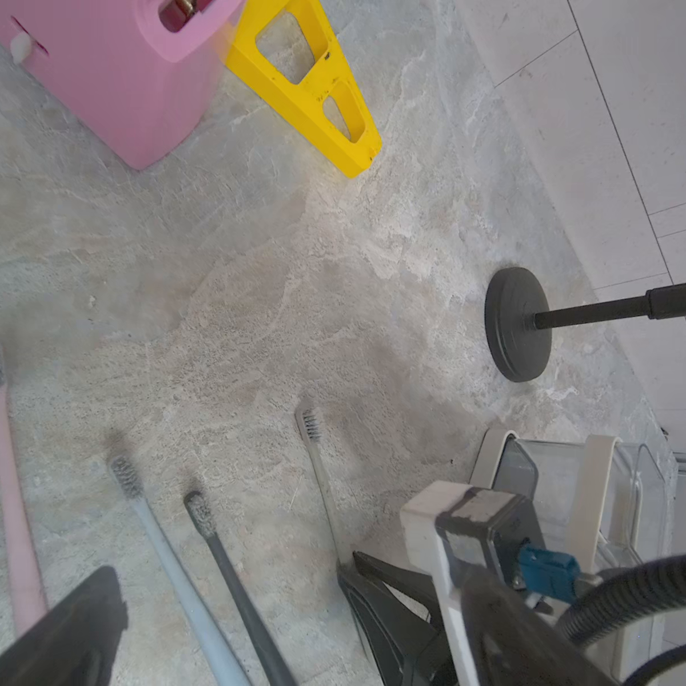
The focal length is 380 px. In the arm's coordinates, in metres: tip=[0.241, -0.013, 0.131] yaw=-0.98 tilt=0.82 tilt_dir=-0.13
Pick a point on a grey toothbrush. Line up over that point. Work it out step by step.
Grey toothbrush: at (196, 508)
Spot straight below the gripper: (154, 492)
Gap right in the picture ≈ 0.021 m
Gap up in the picture ≈ -0.009 m
Picture right, in the arm's axes = (cos(yaw), sin(yaw)) = (cos(-0.98), sin(-0.98)) = (0.557, -0.830)
Picture up, in the arm's axes = (-sin(yaw), cos(yaw)) = (0.830, 0.557)
Move = gap right × picture right + gap up × picture up = 0.021 × (0.557, -0.830) + (-0.009) × (0.830, 0.557) = (0.004, -0.022) m
Target = tip + move = (0.241, -0.013) + (0.004, -0.022) = (0.245, -0.035) m
Length of the move = √(0.004² + (-0.022)²) = 0.022 m
Lined up already (within 0.02 m)? 0.022 ≥ 0.02, so no
